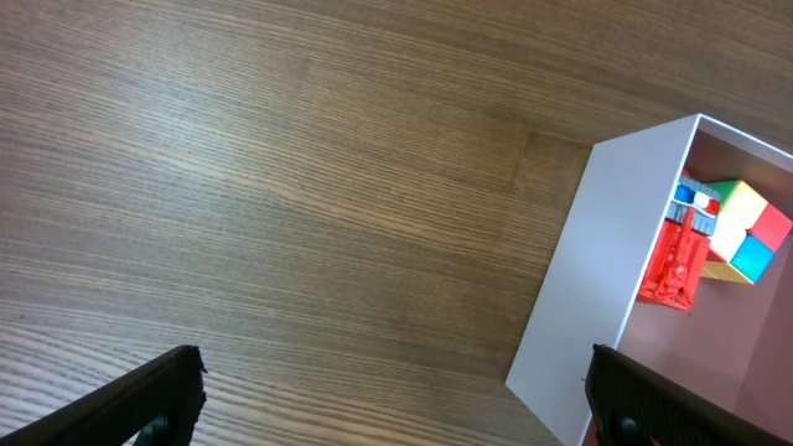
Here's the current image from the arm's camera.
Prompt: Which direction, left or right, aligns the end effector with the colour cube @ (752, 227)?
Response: Right, as far as I can tell.

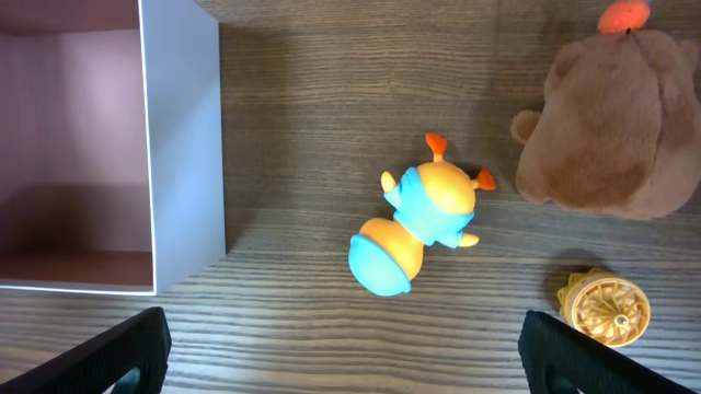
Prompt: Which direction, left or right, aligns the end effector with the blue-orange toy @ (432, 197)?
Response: Right, as far as I can tell.

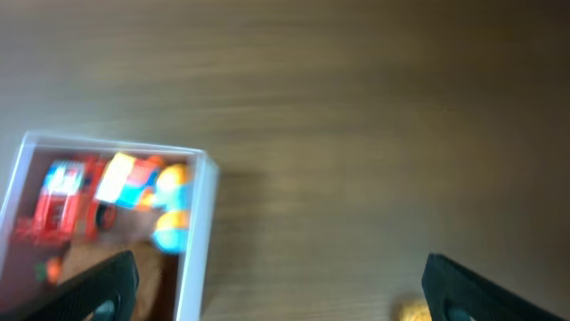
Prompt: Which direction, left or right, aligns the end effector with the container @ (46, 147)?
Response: Left, as far as I can tell.

